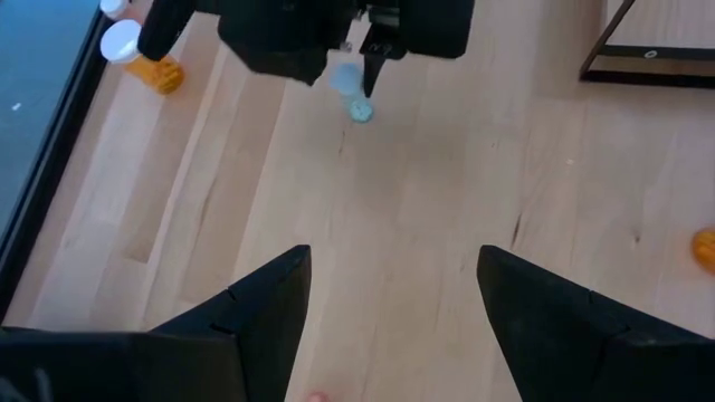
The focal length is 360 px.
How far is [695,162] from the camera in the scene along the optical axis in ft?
0.929

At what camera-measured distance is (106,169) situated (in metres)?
0.394

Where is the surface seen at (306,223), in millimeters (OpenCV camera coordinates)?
(-50, 18, 334)

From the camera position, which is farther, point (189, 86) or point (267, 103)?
point (189, 86)

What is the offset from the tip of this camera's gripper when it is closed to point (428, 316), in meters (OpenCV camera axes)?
(0.045, 0.072, 0.184)

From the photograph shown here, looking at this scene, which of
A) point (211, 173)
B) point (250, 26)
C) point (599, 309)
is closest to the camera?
point (599, 309)

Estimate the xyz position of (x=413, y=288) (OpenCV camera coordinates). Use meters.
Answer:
(0.044, 0.070, 0.302)

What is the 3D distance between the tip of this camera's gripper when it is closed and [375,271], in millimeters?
205

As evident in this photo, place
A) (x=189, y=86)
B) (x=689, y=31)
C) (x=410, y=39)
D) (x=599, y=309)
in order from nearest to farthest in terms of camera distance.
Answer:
(x=599, y=309), (x=410, y=39), (x=689, y=31), (x=189, y=86)

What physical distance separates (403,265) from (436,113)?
0.469 feet

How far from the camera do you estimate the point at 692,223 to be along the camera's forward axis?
27.3 centimetres

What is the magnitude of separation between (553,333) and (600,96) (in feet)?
1.041

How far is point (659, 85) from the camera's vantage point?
0.303 m

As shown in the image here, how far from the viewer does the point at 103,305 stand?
355mm

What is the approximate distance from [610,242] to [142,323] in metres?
0.417

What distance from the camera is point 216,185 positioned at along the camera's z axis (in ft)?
1.189

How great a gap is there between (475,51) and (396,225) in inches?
7.21

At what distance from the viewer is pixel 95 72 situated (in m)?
0.424

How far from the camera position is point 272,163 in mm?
356

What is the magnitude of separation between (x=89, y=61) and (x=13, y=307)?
28.1cm

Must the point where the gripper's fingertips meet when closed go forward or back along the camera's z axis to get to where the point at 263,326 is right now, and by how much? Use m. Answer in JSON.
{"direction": "back", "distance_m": 0.041}

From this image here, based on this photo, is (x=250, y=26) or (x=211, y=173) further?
(x=211, y=173)

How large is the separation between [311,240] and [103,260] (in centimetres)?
22.3

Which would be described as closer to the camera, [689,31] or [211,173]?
[689,31]

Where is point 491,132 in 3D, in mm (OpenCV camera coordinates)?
(116, -65, 321)

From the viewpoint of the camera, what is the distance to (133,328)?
34.2 centimetres

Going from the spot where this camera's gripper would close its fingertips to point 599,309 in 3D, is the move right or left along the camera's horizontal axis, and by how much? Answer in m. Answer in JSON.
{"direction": "right", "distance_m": 0.036}
